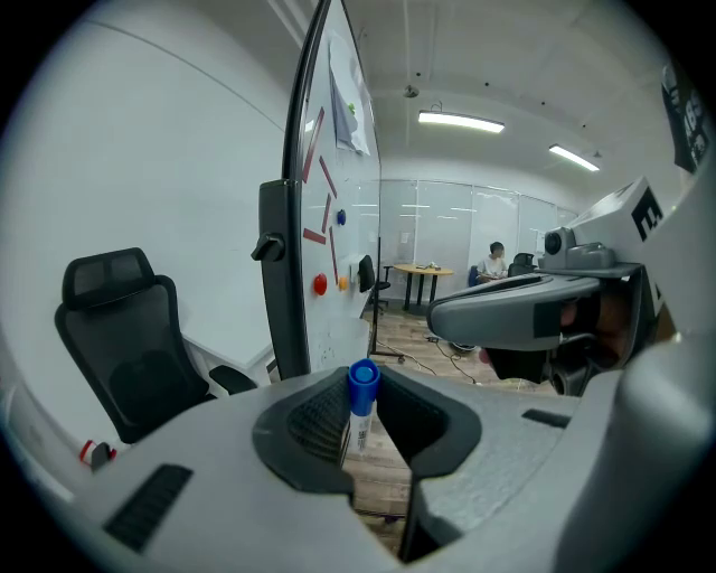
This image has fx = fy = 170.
Estimate how far from the lens the marker at pixel (360, 416) is.
=> 10.6 cm
The spot at pixel (499, 171) and the spot at pixel (224, 250): which is further from the camera?
=> the spot at pixel (499, 171)
Estimate how far from the lens the spot at pixel (275, 140) is.
=> 107.7 cm
Not the pixel distance, the real one: how far is the marker at pixel (360, 416) from the spot at pixel (224, 250)?
=> 114.2 cm
Between the spot at pixel (384, 359) and the spot at pixel (499, 171), what's the distance?
=> 392.9 cm
